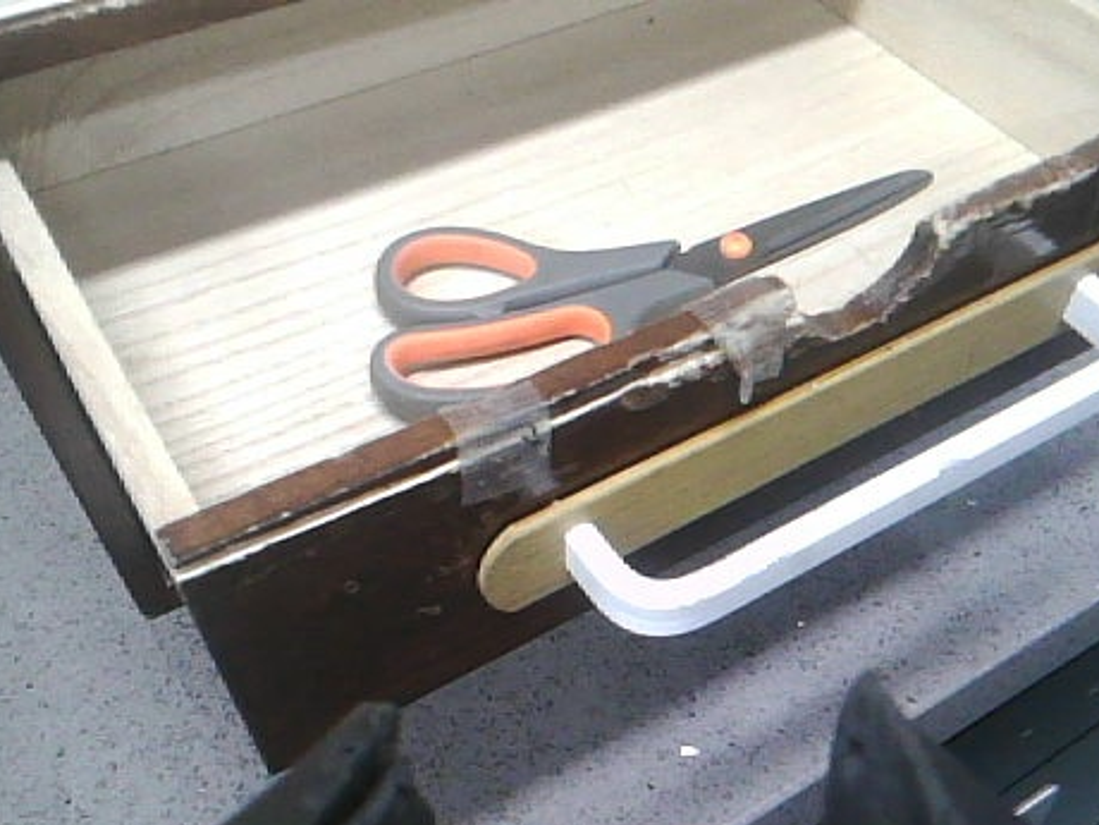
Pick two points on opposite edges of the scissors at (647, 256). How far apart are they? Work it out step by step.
Actual span ≈ 18.3 cm
Edge pixels: (400, 328), (930, 176)
Span in pixels = √((930 - 400)² + (328 - 176)²) = 551 px
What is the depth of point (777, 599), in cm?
42.9
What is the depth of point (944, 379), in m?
0.298
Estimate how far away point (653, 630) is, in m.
0.252
